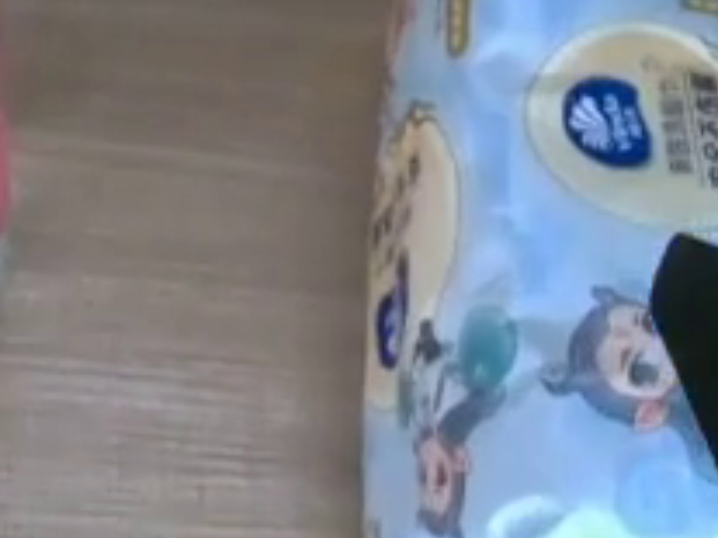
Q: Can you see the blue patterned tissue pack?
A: Yes.
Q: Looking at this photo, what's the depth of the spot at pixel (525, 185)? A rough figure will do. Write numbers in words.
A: Twenty-nine centimetres.
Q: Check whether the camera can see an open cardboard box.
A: No.
